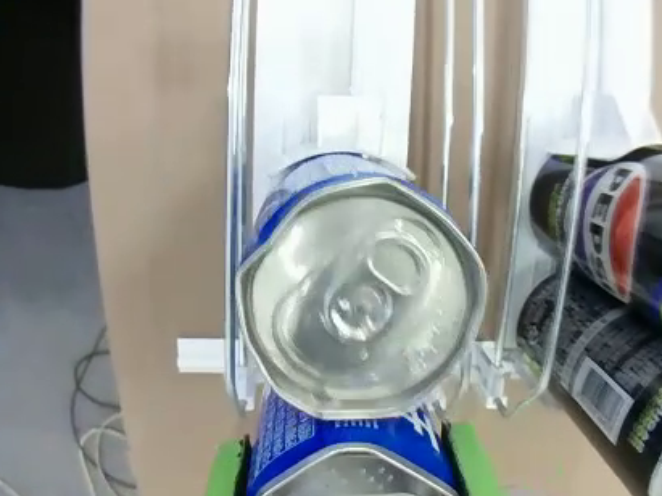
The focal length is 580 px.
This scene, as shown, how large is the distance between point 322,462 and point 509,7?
21.2 centimetres

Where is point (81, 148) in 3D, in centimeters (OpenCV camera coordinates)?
(-33.6, -13.9, 73.4)

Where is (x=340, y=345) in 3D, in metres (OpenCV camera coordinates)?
(0.002, 0.019, 0.111)

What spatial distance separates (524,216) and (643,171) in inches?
3.42

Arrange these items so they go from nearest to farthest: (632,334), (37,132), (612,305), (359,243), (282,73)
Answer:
(359,243), (632,334), (612,305), (282,73), (37,132)

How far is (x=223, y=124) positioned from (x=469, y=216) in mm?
116

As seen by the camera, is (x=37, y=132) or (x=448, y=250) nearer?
(x=448, y=250)

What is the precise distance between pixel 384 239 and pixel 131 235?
0.177m

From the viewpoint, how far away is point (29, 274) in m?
1.176

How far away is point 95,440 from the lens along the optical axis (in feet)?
4.127

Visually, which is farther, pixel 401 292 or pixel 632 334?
pixel 632 334

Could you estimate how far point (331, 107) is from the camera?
0.791 ft

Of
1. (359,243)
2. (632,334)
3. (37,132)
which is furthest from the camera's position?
(37,132)

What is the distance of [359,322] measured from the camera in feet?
0.364

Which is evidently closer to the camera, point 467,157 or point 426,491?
point 426,491

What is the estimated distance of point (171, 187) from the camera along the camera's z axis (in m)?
0.250

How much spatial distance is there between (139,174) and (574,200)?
180mm

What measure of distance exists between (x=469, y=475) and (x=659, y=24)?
0.242m

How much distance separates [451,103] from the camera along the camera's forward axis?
246 millimetres

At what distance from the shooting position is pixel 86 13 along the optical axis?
231 mm

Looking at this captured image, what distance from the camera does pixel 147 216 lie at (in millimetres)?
252

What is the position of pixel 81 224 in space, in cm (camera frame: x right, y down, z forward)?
(-52.9, -5.7, 116.0)

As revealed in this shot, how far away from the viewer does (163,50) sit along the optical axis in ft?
0.775
